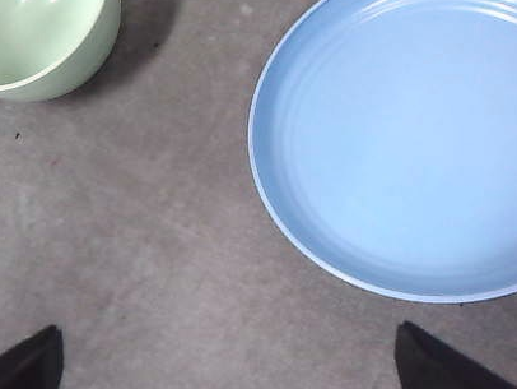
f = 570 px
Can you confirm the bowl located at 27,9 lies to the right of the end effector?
No.
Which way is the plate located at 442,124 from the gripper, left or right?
Right.
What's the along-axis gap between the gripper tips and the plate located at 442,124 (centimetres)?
Around 21.5 centimetres.
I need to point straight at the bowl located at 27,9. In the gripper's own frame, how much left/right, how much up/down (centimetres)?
15.3 centimetres to the left, 5.2 centimetres up.
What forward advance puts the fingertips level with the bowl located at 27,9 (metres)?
Around 0.356 metres.
